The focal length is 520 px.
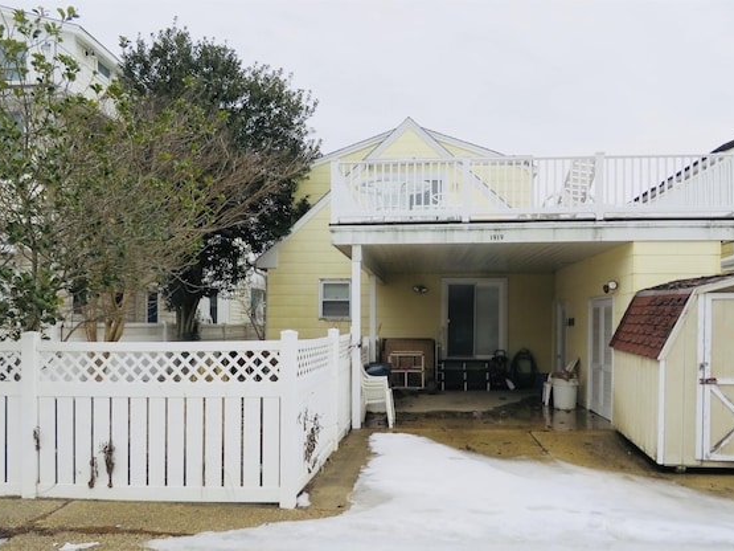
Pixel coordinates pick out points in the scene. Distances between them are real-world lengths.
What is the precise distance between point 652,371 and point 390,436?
10.5 ft

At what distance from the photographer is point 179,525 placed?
12.9 ft

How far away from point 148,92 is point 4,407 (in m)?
8.22

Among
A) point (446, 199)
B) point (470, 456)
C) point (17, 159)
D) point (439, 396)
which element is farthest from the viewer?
point (439, 396)

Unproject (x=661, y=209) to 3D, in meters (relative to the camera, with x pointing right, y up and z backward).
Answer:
(4.02, 0.89, -7.01)

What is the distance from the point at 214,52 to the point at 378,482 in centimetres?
1038

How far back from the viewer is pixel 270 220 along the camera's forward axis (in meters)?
12.8

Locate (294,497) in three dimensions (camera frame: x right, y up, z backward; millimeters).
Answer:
(-596, -1822, -4316)

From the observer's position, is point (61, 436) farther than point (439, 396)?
No

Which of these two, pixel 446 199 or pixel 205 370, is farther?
pixel 446 199

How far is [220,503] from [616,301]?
19.9 ft

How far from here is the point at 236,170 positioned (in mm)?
10724

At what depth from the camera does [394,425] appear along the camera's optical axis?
744 cm

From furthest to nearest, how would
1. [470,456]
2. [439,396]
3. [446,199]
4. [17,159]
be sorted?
[439,396] → [446,199] → [470,456] → [17,159]

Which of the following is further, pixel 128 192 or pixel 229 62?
pixel 229 62

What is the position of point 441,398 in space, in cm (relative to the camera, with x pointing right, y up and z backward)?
(144, -238, -1012)

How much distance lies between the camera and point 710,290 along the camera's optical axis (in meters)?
5.30

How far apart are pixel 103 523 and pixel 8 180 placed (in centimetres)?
287

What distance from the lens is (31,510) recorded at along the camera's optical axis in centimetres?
423

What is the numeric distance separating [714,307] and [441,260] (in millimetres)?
4929

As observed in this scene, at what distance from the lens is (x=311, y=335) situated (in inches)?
469

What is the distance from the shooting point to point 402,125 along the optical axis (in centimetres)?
1210

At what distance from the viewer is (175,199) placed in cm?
564
